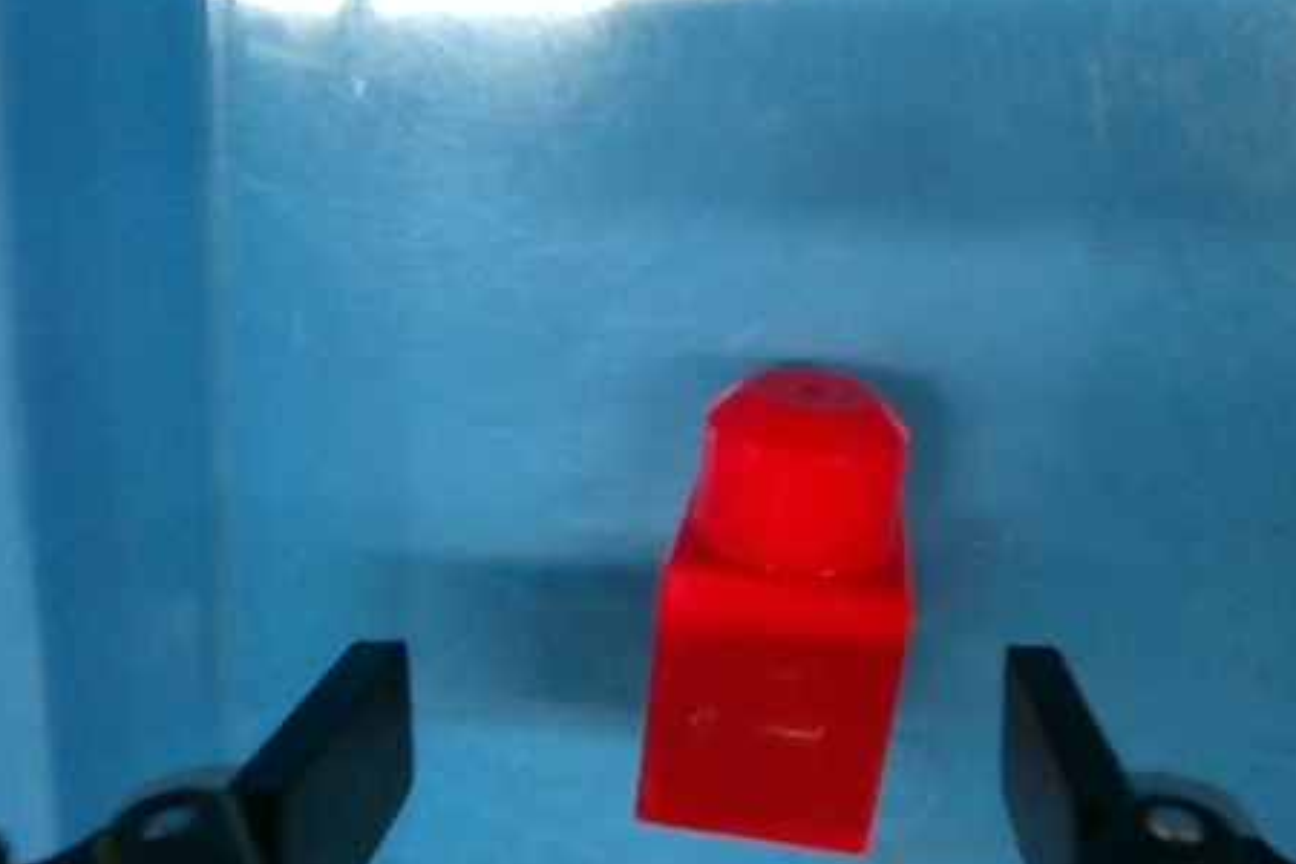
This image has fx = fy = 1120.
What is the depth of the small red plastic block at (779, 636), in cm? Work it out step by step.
Physical size ≈ 6.1 cm
Endpoints: (748, 840), (821, 373)
Size in the image = sqrt((821 - 748)^2 + (840 - 373)^2) = 473 px
Distance from the camera = focal length * physical size / size in the image = 1120 * 6.1 / 473 = 14.4 cm
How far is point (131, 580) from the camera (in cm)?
15.9
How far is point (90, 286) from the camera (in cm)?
14.6
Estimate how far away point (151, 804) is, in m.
0.110
